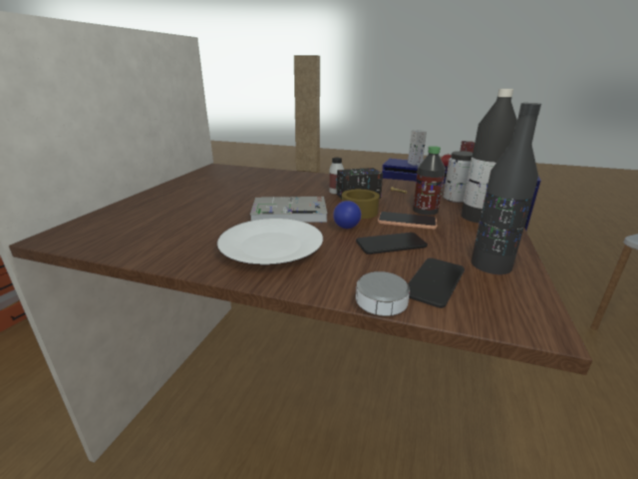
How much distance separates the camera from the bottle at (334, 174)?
approx. 42.5 inches
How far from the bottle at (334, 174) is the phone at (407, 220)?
approx. 11.6 inches
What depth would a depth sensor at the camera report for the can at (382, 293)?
approx. 21.7 inches
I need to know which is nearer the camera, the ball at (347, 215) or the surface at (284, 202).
the ball at (347, 215)
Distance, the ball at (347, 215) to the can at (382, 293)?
approx. 12.0 inches
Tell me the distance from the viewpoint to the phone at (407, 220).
approx. 35.2 inches
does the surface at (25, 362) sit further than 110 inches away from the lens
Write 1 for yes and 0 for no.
0
